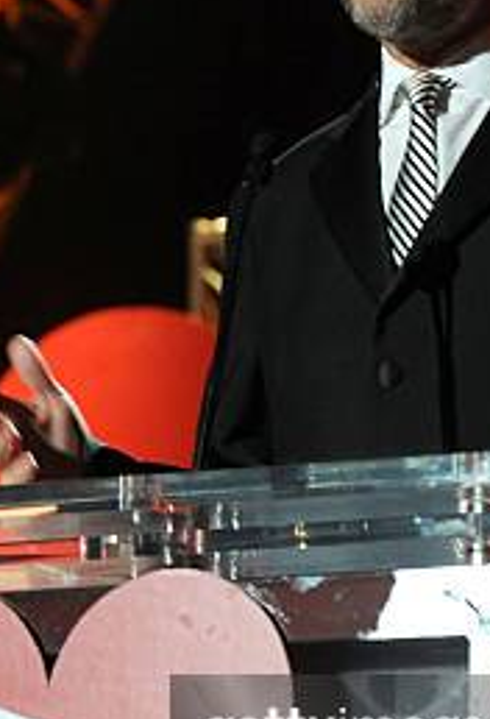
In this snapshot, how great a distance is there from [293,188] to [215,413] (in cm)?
22

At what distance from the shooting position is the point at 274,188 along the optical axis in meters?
5.48

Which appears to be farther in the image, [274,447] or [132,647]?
[274,447]

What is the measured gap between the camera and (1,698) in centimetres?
402

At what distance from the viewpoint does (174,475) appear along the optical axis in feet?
13.2

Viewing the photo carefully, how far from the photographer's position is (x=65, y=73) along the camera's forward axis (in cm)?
1205

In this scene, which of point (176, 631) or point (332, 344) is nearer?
point (176, 631)

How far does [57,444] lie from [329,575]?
125 cm

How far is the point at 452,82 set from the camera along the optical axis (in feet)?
17.8

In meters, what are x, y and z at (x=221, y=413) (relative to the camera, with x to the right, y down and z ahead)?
(-0.02, 0.05, 5.44)

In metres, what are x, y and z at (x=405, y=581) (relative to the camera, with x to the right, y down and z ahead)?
(0.10, 0.14, 3.86)

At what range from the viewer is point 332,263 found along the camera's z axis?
207 inches

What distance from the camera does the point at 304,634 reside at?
12.9 feet

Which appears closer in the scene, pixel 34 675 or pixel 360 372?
pixel 34 675

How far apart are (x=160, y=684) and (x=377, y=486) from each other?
0.65ft

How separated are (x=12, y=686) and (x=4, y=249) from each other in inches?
335

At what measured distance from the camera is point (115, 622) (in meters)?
3.96

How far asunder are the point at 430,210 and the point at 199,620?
130 centimetres

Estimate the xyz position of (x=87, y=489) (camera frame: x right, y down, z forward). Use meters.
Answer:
(-0.11, 0.09, 4.03)

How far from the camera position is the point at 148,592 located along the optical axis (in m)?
3.94

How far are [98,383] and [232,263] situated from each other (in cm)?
444
